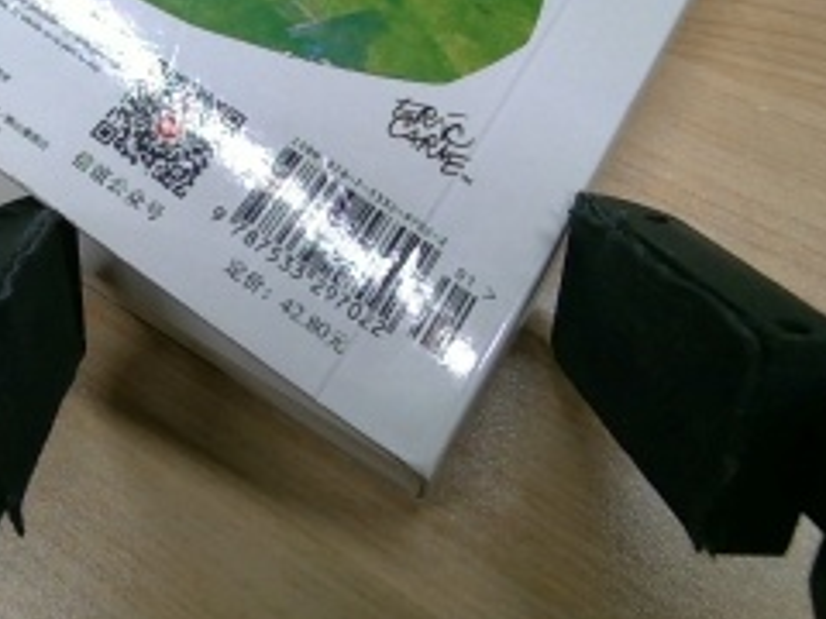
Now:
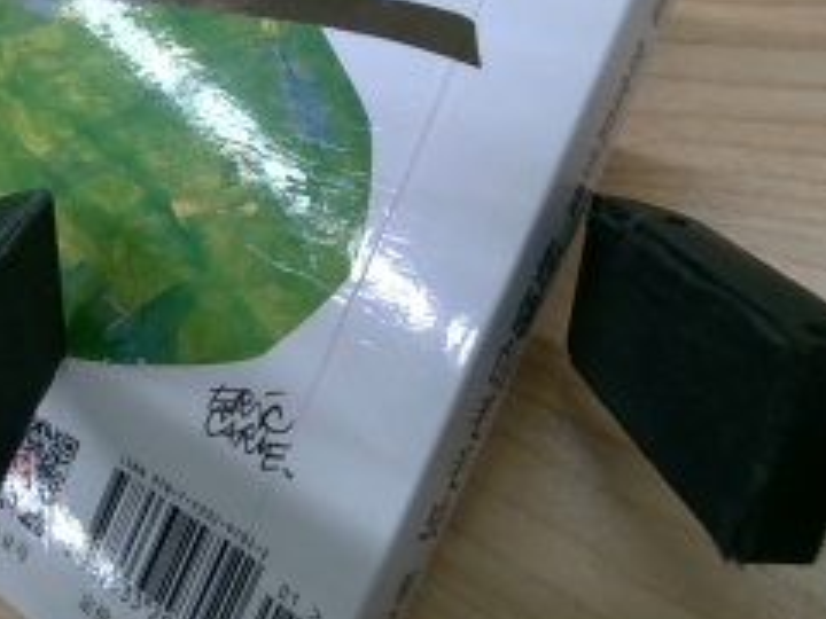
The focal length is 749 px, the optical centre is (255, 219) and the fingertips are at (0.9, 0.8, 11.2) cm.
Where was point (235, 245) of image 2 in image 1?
out of view
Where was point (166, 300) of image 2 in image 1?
[359, 19]
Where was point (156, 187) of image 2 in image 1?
out of view
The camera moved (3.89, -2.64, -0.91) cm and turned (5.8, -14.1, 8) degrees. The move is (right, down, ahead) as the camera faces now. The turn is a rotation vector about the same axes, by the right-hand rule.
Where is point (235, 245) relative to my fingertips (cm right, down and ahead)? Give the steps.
Match in image 1: out of view, so can't triangulate
Depth ≈ 8.8 cm
Right of the camera = (x − centre x) × depth ÷ focal length = (235 − 255) × 8.8 ÷ 749 = -0.2 cm
Down from the camera = (y − centre y) × depth ÷ focal length = (245 − 219) × 8.8 ÷ 749 = 0.3 cm
From the fingertips = (right, down, depth) − fingertips = (-0.2, 0.3, 8.8) − (0.9, 0.8, 11.2) = (-1.1, -0.5, -2.4) cm
Is that point where the fingertips would close? maybe
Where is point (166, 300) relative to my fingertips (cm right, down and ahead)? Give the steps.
Match in image 1: (359, 19)
Lens distortion: small
Without the rotation = (359, 19) rotated by (-5.8, 14.1, -8) degrees = (527, 63)
Disparity in x = 527 − 166 = 361 px
Pixels from centre = 527 − 255 = 272 px
Depth = (focal length × move right − pixels from centre × move ahead) ÷ disparity = (749 × 3.89 − 272 × (-0.91)) ÷ 361 = (2913.61 − (-247.52)) ÷ 361 = 3161.13 ÷ 361 = 8.8 cm
Right of the camera = (x − centre x) × depth ÷ focal length = (166 − 255) × 8.8 ÷ 749 = -1.0 cm
Down from the camera = (y − centre y) × depth ÷ focal length = (300 − 219) × 8.8 ÷ 749 = 1.0 cm
From the fingertips = (right, down, depth) − fingertips = (-1.0, 1.0, 8.8) − (0.9, 0.8, 11.2) = (-1.9, 0.2, -2.4) cm
Is that point where the fingertips would close? yes
